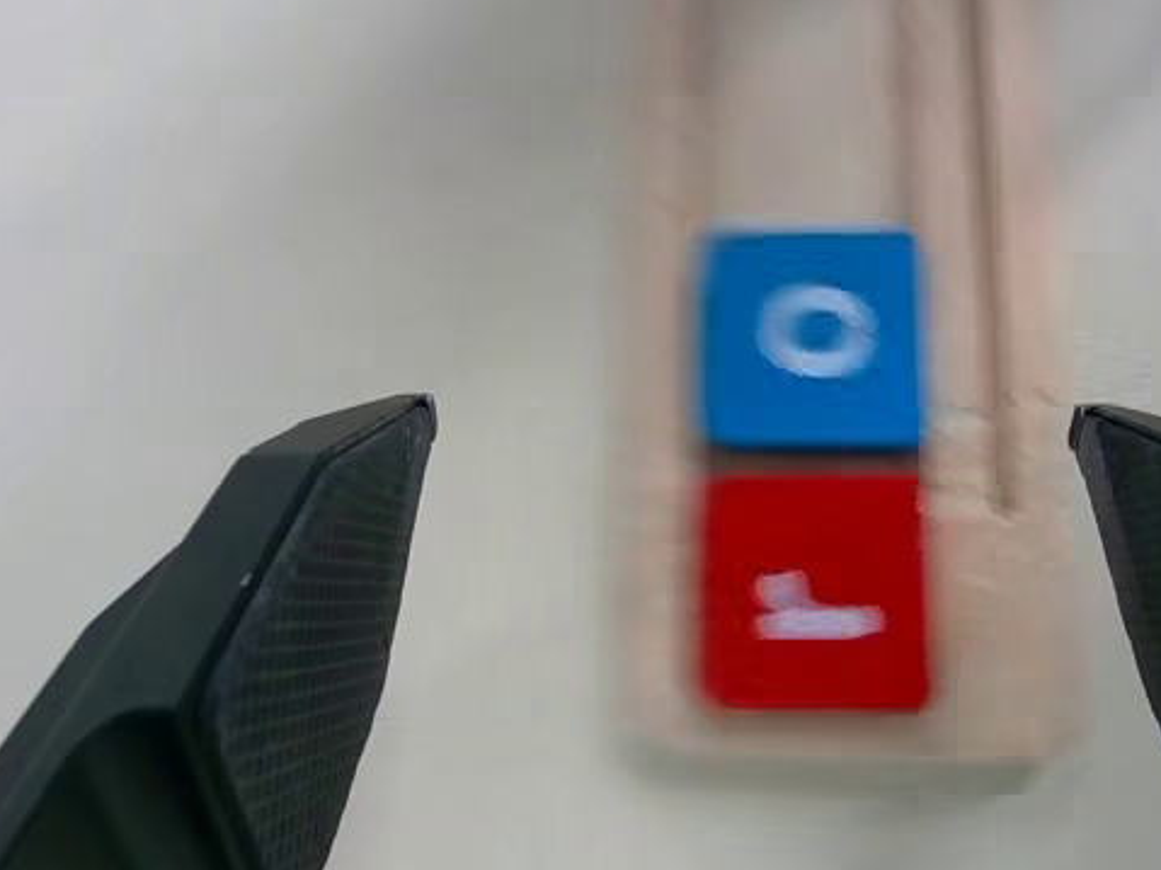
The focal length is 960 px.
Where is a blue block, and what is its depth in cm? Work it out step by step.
Position in the image: (813, 338)
Opposite edges: (701, 340), (922, 340)
Span in pixels = 922 - 701 = 221 px
Real span ≈ 3.1 cm
Depth = focal length * real span / span in pixels = 960 * 3.1 / 221 = 13.5 cm
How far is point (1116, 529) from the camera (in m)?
0.095
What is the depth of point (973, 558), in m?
0.132
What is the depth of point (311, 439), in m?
0.080
